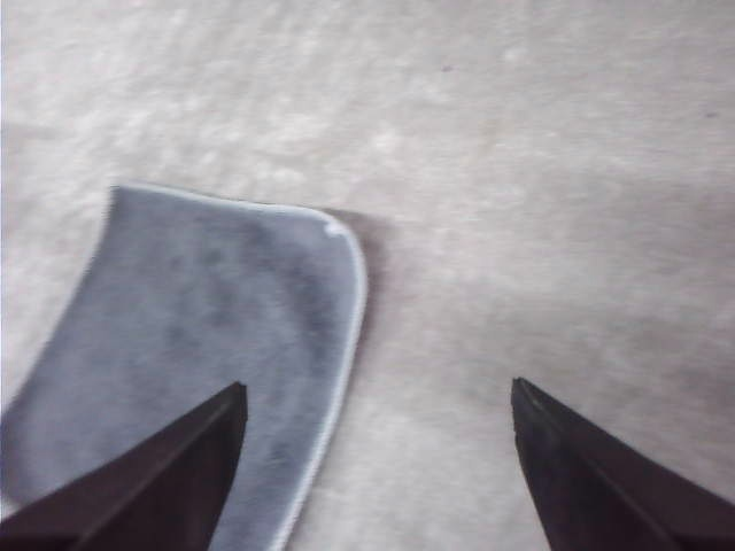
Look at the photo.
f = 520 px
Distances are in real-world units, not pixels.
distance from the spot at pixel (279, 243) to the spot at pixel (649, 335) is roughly 206 millimetres
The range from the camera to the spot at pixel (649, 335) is 214 millimetres.
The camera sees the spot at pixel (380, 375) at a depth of 257 millimetres.
